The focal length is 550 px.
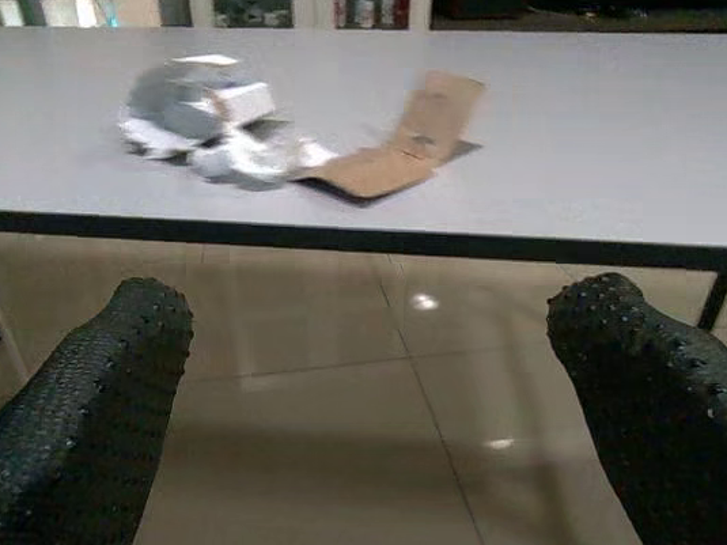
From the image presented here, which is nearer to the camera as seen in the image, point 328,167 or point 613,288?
point 613,288

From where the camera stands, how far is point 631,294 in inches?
3.56

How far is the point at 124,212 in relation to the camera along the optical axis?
1.039 feet

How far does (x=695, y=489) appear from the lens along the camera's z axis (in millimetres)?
69

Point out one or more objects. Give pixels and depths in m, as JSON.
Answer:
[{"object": "wrapper", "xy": [196, 103], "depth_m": 0.397}, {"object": "cardboard", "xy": [408, 139], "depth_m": 0.401}]

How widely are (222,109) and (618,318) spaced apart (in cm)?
33.7

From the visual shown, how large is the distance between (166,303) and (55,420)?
0.104 ft

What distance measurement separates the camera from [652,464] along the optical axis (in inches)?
3.04

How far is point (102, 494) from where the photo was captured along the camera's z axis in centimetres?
6.6

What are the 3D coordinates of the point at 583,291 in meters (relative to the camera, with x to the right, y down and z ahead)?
(0.038, 0.003, 0.097)

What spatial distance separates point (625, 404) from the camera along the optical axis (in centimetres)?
8.3

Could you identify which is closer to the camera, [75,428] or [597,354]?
[75,428]

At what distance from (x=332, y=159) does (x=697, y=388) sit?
0.325m

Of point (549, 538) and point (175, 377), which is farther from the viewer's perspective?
point (549, 538)

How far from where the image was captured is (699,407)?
0.228 ft

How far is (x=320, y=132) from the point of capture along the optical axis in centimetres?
43.7

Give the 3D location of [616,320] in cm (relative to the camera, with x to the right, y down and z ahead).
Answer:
(3.9, 0.7, 8.8)

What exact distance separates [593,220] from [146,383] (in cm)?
29.3
